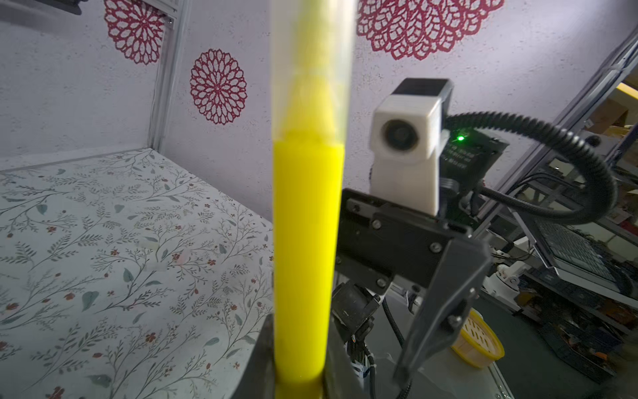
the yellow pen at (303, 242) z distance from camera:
5 cm
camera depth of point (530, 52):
48 cm
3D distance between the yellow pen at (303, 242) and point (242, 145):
76 cm
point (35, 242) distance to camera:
39 cm
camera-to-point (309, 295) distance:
6 cm
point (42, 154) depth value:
55 cm
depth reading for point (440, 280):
12 cm
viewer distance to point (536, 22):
47 cm
